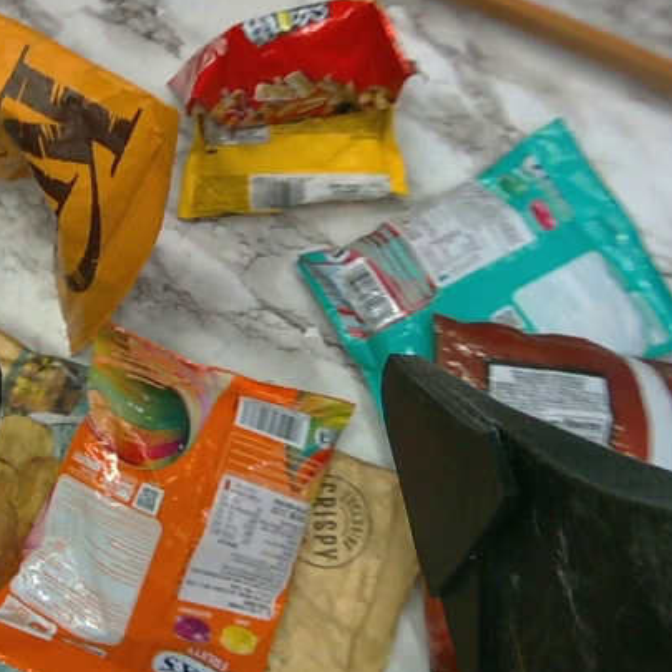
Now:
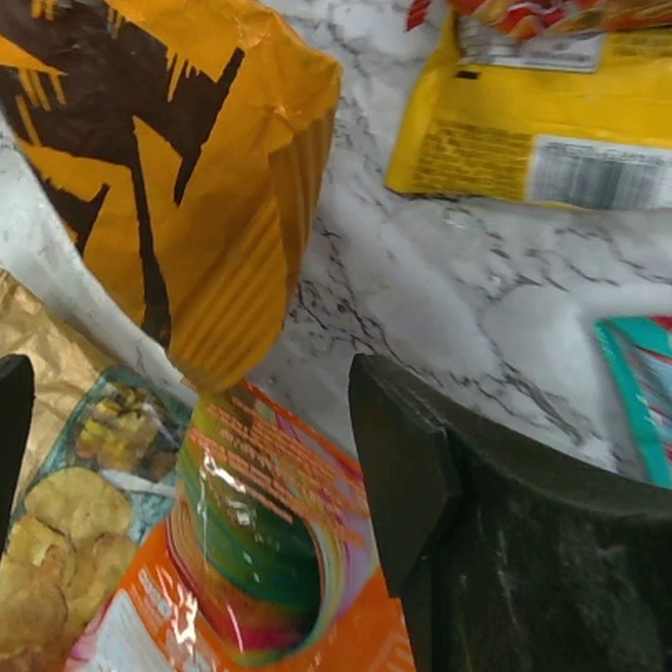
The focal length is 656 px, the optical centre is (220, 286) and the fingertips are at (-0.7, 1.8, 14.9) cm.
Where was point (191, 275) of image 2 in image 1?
[115, 215]
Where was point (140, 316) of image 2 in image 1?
[82, 252]
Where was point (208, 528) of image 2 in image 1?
[115, 400]
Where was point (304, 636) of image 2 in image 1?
[184, 444]
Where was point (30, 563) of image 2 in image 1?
out of view
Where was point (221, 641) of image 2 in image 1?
[136, 467]
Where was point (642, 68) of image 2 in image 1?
[286, 139]
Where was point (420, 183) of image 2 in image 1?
[197, 210]
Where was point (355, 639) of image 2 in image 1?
[212, 439]
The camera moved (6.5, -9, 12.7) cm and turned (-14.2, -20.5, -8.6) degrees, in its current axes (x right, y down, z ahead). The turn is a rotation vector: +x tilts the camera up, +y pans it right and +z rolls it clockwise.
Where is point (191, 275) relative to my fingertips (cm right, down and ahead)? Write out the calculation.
Same point in image 1: (115, 215)
Lens distortion: small
Without the rotation = (115, 215) rotated by (14.2, 20.5, 8.6) degrees = (380, 42)
Disparity in y = 42 − 275 = -233 px
Pixels from centre = 42 − 286 = -244 px
Depth = (focal length × move down − pixels from centre × move ahead) / disparity = (656 × (-9) − (-244) × 12.7) / (-233) = (-5904 − (-3098.8)) / (-233) = -2805.2 / (-233) = 12.0 cm
Right of the camera = (x − centre x) × depth / focal length = (191 − 220) × 12.0 / 656 = -0.5 cm
Down from the camera = (y − centre y) × depth / focal length = (275 − 286) × 12.0 / 656 = -0.2 cm
From the fingertips = (right, down, depth) − fingertips = (-0.5, -0.2, 12.0) − (-0.7, 1.8, 14.9) = (0.2, -2.0, -2.9) cm
Is that point where the fingertips would close? no
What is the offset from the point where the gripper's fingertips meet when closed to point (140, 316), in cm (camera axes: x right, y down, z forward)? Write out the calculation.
Same point in image 1: (82, 252)
Lens distortion: small
Without the rotation = (82, 252) rotated by (14.2, 20.5, 8.6) degrees = (339, 80)
Disparity in y = 80 − 316 = -236 px
Pixels from centre = 80 − 286 = -206 px
Depth = (focal length × move down − pixels from centre × move ahead) / disparity = (656 × (-9) − (-206) × 12.7) / (-236) = (-5904 − (-2616.2)) / (-236) = -3287.8 / (-236) = 13.9 cm
Right of the camera = (x − centre x) × depth / focal length = (140 − 220) × 13.9 / 656 = -1.7 cm
Down from the camera = (y − centre y) × depth / focal length = (316 − 286) × 13.9 / 656 = 0.6 cm
From the fingertips = (right, down, depth) − fingertips = (-1.7, 0.6, 13.9) − (-0.7, 1.8, 14.9) = (-1.0, -1.2, -1.0) cm
Is that point where the fingertips would close? maybe
